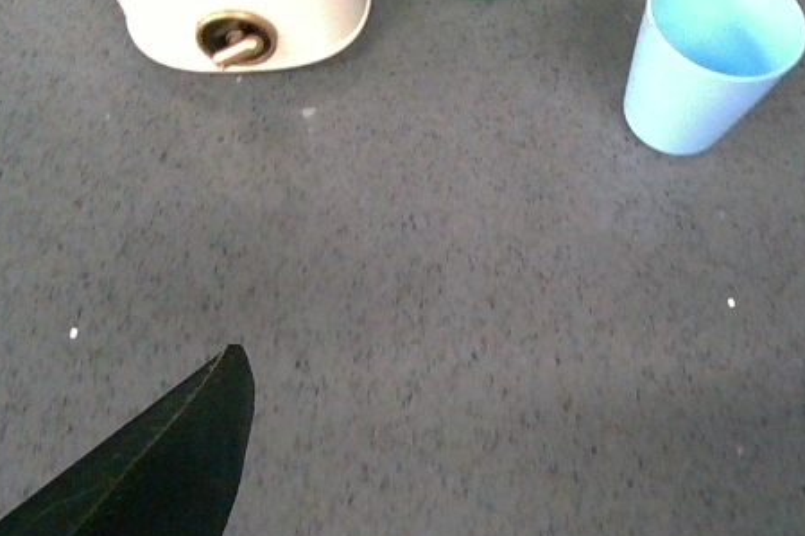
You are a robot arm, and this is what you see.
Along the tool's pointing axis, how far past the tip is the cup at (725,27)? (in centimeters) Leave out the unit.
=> 29.7
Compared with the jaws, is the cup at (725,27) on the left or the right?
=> right
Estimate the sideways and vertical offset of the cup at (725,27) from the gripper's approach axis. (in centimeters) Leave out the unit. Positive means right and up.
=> [12.6, -2.8]
